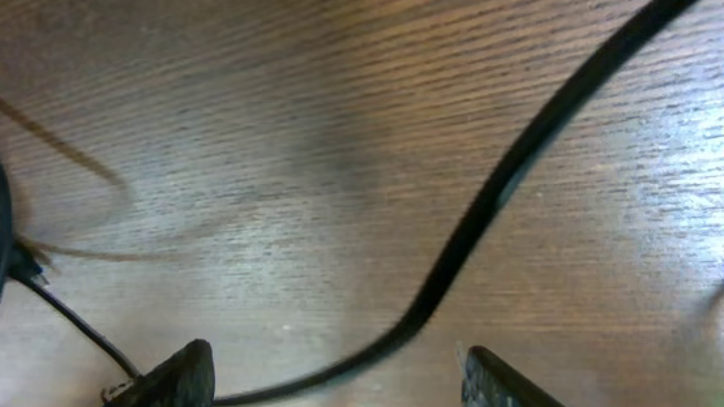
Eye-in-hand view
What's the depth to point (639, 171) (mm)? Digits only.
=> 104
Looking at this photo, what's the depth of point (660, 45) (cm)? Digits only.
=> 8.7
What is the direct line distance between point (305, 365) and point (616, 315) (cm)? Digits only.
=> 12.6
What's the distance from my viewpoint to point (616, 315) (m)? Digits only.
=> 0.132
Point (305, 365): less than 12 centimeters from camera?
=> no
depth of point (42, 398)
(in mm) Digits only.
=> 310
